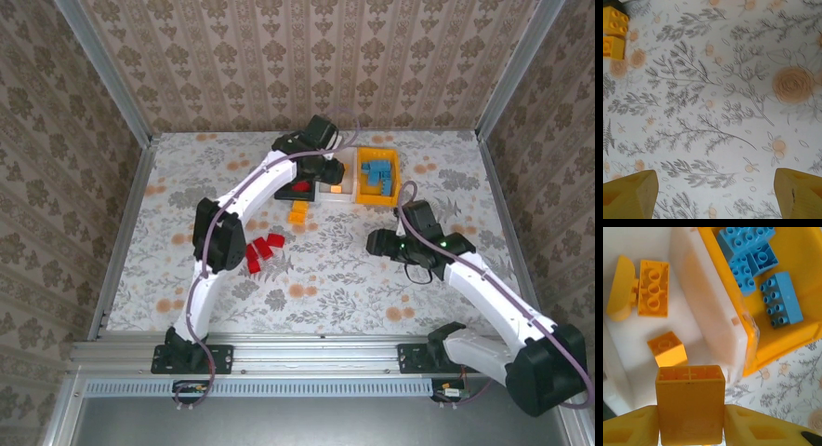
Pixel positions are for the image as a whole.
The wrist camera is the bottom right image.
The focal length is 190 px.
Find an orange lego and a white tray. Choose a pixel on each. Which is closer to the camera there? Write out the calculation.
Orange lego: pixel (690, 404), depth ≈ 8.7 cm
White tray: pixel (628, 344), depth ≈ 21.3 cm
Depths: 8.7 < 21.3
Closer: orange lego
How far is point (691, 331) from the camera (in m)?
0.23
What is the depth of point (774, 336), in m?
0.21
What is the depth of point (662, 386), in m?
0.08
